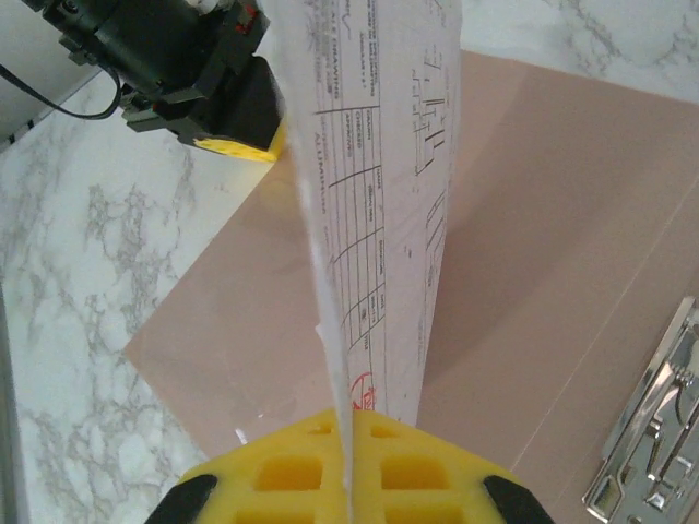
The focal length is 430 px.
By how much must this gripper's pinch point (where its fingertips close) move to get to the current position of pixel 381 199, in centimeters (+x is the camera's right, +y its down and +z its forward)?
(0.7, -5.1, 0.7)

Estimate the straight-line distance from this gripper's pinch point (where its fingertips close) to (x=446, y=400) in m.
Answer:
0.13

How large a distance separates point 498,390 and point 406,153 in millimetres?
140

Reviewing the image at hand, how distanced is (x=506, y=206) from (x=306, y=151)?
198mm

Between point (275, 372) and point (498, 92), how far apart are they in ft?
0.73

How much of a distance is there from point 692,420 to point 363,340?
0.534ft

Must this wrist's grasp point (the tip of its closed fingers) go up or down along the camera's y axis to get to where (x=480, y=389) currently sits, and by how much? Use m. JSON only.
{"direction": "down", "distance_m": 0.024}

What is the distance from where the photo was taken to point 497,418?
20.0 centimetres

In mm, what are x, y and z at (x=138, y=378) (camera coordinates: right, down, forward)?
(-142, 76, 287)

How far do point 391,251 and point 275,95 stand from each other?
0.21m

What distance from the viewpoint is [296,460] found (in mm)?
71

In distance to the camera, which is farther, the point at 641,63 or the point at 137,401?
the point at 137,401

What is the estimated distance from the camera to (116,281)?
0.33m

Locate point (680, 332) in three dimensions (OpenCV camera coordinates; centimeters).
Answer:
(14.6, 2.9, 18.7)

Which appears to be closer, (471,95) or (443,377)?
(443,377)

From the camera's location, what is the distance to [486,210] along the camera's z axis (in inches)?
9.61

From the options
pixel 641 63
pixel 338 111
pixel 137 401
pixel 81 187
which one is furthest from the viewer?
pixel 81 187

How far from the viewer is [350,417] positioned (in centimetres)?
8.1

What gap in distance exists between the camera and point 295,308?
26.4cm

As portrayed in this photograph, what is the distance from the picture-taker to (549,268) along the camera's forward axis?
21.9cm

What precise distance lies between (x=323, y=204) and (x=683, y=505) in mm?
191

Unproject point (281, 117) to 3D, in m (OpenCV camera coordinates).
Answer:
(-0.046, -0.100, 0.289)

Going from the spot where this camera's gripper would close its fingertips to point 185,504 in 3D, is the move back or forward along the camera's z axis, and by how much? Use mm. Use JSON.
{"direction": "back", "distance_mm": 36}

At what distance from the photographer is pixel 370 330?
103mm

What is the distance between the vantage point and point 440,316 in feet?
0.75

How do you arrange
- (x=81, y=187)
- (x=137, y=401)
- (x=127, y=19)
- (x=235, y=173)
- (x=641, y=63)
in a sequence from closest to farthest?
(x=127, y=19)
(x=641, y=63)
(x=137, y=401)
(x=235, y=173)
(x=81, y=187)

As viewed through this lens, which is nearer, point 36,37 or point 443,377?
point 443,377
